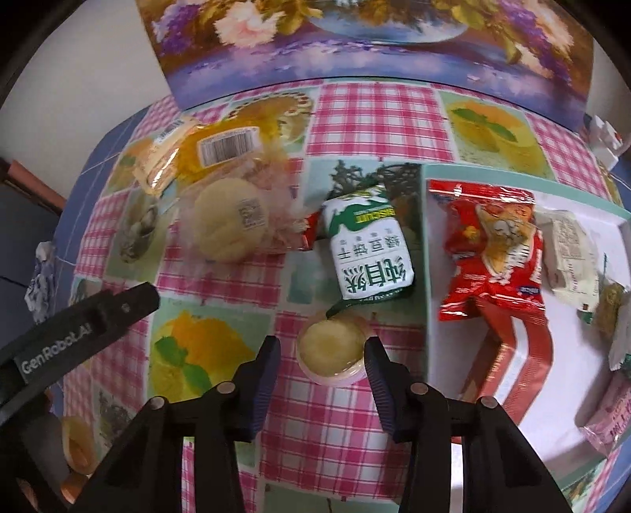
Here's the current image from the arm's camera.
Operator: Need depth of the green biscuit packet at x=371, y=253 from the camera.
Robot: Somewhere near 12.5 centimeters.
Operator: Need depth of the red packet at x=493, y=253 from the camera.
Robot: Somewhere near 9.3 centimeters.
Operator: Need depth of the orange barcoded packet at x=221, y=154 from the camera.
Robot: Somewhere near 15.3 centimeters.
Operator: Need depth of the spot at x=346, y=468 from the camera.
Robot: Somewhere near 11.8 centimeters.
